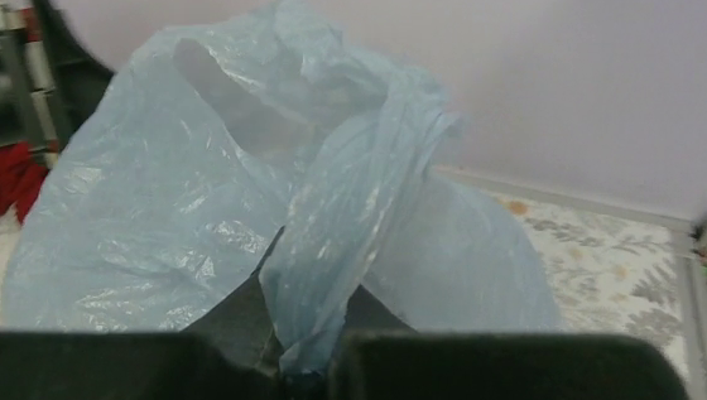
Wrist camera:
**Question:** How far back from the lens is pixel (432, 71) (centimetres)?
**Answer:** It's about 77.7 centimetres away.

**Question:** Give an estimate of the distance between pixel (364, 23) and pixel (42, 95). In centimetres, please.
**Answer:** ~54.3 centimetres

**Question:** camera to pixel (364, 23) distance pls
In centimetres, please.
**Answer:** Approximately 74.7 centimetres.

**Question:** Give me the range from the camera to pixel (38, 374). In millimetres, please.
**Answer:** Somewhere near 31 millimetres.

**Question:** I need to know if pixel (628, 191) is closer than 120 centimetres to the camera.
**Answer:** yes

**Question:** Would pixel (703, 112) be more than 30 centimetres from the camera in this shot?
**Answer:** yes

